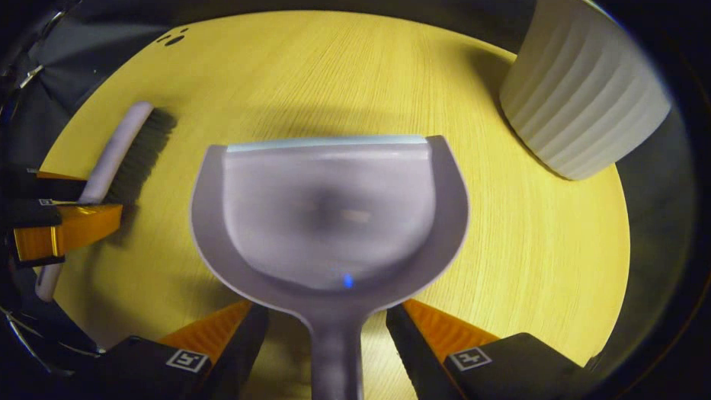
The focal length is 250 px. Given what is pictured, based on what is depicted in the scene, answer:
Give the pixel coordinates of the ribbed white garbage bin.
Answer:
[581,100]

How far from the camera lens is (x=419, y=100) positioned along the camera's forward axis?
0.224 m

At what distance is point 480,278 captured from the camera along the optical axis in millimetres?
165

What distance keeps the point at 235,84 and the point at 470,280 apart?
27.9 cm

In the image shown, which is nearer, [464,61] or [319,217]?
[319,217]

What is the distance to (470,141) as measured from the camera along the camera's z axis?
0.215 m

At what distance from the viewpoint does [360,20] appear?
278 mm

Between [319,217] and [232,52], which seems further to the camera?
[232,52]

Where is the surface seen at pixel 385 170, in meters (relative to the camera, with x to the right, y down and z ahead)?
(0.018, -0.021, 0.148)

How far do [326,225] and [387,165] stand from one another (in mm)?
55

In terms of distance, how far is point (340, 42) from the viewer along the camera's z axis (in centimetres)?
24.3

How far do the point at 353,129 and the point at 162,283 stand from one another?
0.200 m

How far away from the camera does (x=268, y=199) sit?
13.6 centimetres

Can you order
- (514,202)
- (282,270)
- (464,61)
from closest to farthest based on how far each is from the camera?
(282,270), (514,202), (464,61)

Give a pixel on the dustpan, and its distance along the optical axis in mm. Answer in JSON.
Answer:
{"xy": [328, 215], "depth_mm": 140}

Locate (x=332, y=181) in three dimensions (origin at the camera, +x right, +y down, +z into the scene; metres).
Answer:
(-0.013, -0.012, 0.143)

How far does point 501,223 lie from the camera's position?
186mm

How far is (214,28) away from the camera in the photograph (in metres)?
0.227

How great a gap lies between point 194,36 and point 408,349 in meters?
0.438
